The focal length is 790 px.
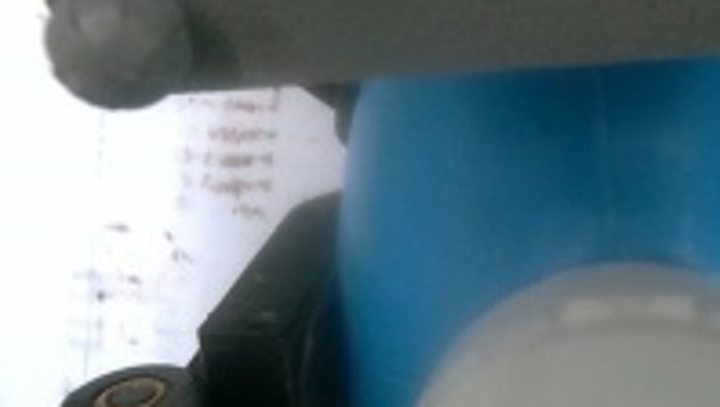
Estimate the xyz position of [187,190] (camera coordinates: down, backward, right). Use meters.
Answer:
(-0.006, -0.363, -0.072)

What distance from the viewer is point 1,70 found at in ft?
1.234

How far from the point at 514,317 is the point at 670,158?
22 millimetres

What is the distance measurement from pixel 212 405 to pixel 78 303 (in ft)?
1.059

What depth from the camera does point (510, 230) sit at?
0.071m

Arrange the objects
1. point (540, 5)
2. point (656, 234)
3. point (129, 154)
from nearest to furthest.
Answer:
point (540, 5), point (656, 234), point (129, 154)

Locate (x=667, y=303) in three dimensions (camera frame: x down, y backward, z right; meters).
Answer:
(0.008, -0.058, 0.024)

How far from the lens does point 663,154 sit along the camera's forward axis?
68 millimetres

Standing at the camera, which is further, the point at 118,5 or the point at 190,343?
the point at 190,343

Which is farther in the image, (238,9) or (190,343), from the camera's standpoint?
(190,343)

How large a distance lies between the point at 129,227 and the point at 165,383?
0.304 metres

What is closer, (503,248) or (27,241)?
(503,248)

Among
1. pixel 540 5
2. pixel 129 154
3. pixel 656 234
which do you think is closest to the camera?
pixel 540 5

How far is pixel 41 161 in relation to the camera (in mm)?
377

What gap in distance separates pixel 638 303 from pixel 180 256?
1.064ft

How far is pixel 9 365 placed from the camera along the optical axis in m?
0.391

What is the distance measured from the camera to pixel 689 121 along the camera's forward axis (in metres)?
0.069

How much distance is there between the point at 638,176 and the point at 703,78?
1.2 cm

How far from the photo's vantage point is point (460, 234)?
74 millimetres

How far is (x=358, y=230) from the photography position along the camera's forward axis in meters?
0.085

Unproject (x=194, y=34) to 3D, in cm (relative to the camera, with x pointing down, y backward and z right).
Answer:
(-1.3, -6.3, -1.2)

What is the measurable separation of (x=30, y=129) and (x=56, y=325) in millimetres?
88

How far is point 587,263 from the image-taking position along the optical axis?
6.7 cm
